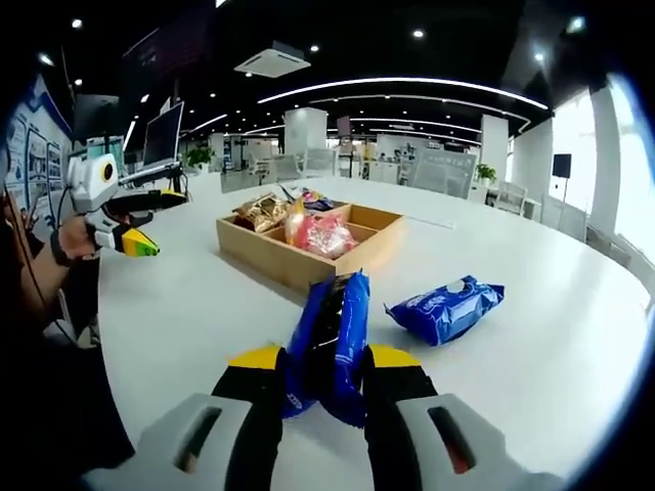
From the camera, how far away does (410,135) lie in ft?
16.75

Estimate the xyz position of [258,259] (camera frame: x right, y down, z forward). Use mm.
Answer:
(-76, 11, 238)

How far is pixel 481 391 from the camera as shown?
97 millimetres

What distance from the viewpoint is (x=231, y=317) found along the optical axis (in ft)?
0.57

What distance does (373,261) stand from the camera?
9.60 inches

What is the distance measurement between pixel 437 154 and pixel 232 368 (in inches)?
58.11

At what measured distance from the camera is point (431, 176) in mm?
1184

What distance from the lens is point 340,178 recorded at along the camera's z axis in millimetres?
1106

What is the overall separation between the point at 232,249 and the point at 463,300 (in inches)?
10.57

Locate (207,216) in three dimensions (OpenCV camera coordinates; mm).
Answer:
(-285, -80, 464)

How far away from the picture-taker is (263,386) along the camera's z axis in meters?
0.07

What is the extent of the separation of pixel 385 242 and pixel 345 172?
361.1 cm

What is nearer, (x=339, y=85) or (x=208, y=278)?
(x=208, y=278)

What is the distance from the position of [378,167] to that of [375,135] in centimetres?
100.0

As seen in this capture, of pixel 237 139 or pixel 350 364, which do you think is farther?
pixel 237 139

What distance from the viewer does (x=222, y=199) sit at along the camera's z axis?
0.62 m

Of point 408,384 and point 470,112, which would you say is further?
point 470,112
